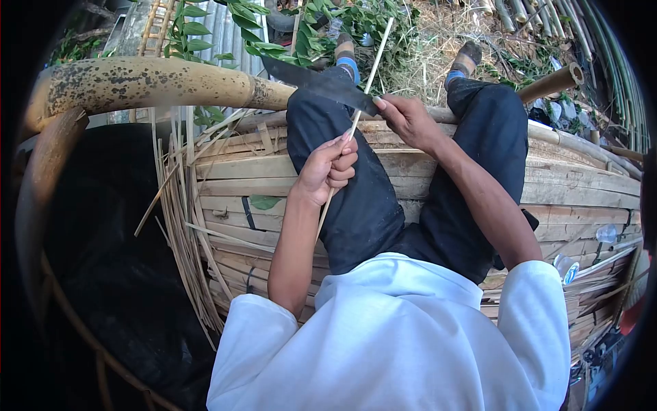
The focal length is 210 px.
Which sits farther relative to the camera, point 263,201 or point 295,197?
point 263,201

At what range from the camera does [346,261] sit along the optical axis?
0.396 m

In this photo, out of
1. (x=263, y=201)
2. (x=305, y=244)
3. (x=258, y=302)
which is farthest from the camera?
(x=263, y=201)

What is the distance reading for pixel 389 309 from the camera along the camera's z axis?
0.275 meters

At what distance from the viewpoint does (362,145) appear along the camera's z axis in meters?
0.368

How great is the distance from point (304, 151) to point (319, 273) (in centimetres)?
40.3

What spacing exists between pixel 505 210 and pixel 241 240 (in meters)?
0.691

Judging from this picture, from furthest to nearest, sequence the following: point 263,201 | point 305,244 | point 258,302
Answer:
point 263,201
point 305,244
point 258,302

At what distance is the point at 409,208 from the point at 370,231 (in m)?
0.138

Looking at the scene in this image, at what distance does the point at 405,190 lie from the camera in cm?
42.5

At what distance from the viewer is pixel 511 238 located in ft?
0.691

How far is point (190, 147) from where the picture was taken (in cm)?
59.4

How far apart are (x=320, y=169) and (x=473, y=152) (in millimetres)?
258

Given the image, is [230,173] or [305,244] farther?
[230,173]

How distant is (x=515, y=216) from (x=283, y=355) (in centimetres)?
35.8

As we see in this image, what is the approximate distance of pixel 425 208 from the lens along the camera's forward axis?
1.260ft

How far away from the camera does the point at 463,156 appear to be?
275mm

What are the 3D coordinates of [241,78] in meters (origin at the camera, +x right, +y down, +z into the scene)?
(-0.191, -0.248, 0.338)

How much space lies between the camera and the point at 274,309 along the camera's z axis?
0.299 m

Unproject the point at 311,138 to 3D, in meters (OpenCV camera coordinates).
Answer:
(-0.043, -0.111, 0.353)

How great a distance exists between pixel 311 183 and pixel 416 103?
7.96 inches

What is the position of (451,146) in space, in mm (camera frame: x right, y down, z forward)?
(179, -87, 285)
